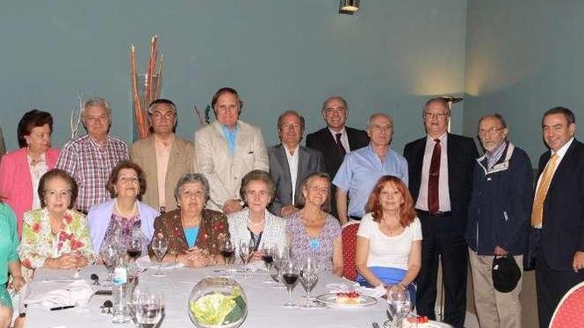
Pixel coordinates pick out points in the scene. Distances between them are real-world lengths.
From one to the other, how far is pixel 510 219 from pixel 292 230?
1557 mm

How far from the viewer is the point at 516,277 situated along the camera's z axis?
4901 mm

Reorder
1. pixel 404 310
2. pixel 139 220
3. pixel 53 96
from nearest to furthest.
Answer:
pixel 404 310 → pixel 139 220 → pixel 53 96

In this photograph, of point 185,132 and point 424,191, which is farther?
point 185,132

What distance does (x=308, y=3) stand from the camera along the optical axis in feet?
22.1

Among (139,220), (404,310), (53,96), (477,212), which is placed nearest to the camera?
(404,310)

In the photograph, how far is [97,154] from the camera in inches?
194

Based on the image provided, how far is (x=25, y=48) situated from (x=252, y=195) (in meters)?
3.05

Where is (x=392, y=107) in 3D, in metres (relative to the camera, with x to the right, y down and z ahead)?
(0.91, -0.52, 6.94)

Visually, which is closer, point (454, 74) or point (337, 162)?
point (337, 162)

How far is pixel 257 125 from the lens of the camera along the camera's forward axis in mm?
6653

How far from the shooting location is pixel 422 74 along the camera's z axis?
7.00m

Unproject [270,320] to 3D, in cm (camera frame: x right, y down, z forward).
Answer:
(-8, 56, 269)

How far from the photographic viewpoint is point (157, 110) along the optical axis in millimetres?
5135

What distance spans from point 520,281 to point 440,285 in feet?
5.13

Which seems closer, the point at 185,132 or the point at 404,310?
the point at 404,310

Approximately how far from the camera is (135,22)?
252 inches

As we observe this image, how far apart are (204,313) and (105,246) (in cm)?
112

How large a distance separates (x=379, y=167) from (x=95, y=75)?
103 inches

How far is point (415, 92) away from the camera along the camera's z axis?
22.9 feet

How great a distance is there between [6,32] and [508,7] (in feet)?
13.4

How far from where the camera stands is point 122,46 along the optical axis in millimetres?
6361

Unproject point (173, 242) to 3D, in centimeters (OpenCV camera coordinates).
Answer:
(-64, 42, 406)
